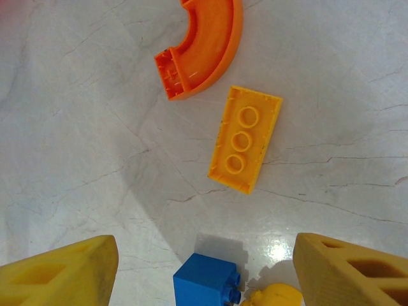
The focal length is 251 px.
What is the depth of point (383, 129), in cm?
13.2
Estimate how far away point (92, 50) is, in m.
0.219
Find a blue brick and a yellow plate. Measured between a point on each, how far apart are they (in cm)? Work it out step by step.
Blue brick: at (207, 280), depth: about 17.8 cm
Yellow plate: at (245, 138), depth: about 16.0 cm
Offset in the image plane: about 10.3 cm
Depth offset = 17.8 - 16.0 = 1.8 cm
Total distance = sqrt(offset in the image plane^2 + depth offset^2) = sqrt(10.3^2 + 1.8^2) = 10.5 cm
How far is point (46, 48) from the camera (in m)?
0.248
